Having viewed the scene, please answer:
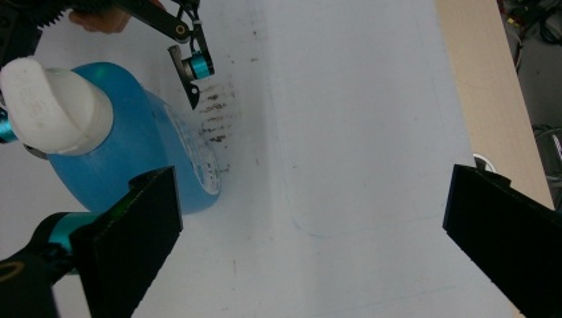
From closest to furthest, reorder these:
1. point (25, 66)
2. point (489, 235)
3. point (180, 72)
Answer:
point (489, 235) < point (25, 66) < point (180, 72)

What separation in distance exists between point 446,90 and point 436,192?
0.11 meters

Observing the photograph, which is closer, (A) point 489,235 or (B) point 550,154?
(A) point 489,235

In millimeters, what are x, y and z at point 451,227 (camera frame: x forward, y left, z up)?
(93, -55, -22)

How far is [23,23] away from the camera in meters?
0.16

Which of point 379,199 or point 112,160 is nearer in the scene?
point 112,160

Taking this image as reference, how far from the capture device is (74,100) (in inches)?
4.41

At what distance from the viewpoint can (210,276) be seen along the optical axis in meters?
0.28

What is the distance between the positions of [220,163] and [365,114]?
0.531ft

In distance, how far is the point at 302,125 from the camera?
0.31 m

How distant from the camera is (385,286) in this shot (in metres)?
0.28

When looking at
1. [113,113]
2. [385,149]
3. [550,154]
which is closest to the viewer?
[113,113]

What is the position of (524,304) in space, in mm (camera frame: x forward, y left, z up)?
(68, -58, -34)

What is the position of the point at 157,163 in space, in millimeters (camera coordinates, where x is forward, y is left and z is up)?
(148, 63, -3)

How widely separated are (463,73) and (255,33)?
248 millimetres

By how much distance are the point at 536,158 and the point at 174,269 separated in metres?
0.41

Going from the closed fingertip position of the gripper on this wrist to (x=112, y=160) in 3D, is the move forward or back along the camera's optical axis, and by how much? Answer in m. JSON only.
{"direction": "forward", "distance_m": 0.021}

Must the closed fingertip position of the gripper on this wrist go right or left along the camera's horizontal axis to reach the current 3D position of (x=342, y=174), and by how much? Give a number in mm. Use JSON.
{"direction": "right", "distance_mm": 56}

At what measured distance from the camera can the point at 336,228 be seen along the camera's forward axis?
29.2 centimetres

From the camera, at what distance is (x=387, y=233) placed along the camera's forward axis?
0.29 metres

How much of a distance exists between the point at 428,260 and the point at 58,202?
1.238 feet

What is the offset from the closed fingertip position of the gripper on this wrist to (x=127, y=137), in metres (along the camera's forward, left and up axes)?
(0.023, 0.081, 0.017)

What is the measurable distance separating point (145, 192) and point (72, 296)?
289 mm

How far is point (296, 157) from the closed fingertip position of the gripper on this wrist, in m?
0.19

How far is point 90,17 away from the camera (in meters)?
0.18

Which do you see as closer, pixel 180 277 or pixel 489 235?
pixel 489 235

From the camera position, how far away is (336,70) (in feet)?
1.04
